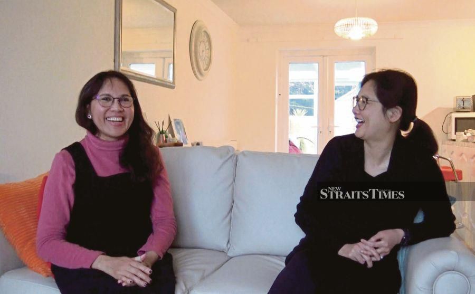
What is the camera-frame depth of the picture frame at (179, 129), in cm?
388.3
